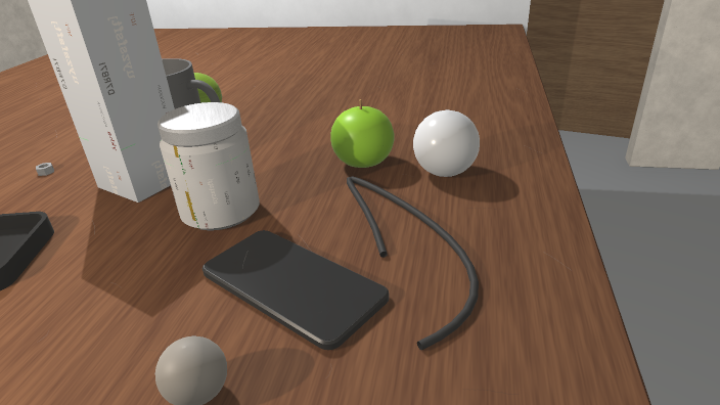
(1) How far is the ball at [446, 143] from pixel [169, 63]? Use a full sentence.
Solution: The straight-line distance between the ball at [446, 143] and pixel [169, 63] is 0.372 meters.
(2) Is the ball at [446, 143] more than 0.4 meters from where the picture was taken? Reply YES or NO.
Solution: YES
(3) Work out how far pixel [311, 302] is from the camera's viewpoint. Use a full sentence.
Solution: The camera depth at pixel [311, 302] is 0.354 meters.
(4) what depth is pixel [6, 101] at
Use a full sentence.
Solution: Pixel [6, 101] has a depth from the camera of 0.823 meters.
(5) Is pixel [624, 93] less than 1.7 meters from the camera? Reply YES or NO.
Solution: NO
